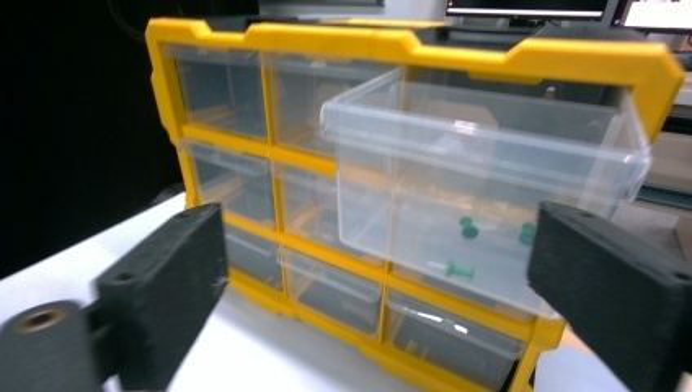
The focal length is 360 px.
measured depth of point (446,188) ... 15.3 cm.
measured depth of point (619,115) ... 16.0 cm.
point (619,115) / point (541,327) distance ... 16.0 cm.
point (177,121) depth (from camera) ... 37.0 cm.
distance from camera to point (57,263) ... 50.2 cm.
